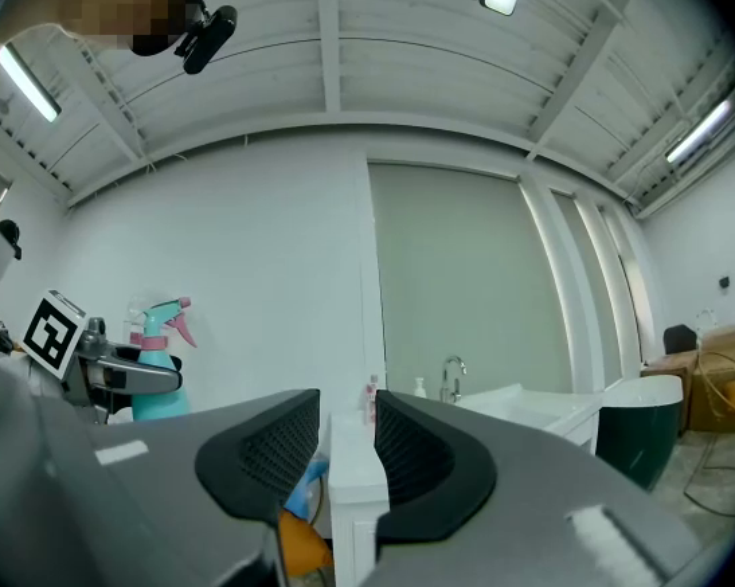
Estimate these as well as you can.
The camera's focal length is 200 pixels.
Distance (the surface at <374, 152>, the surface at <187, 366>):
188.4 centimetres
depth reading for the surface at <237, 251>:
98.1 centimetres
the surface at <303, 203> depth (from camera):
111.0 centimetres
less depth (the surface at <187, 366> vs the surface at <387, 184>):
the surface at <187, 366>
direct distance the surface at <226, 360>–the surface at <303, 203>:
95.9 centimetres
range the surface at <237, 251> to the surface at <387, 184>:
114.5 centimetres
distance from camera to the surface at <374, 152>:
141.2 centimetres
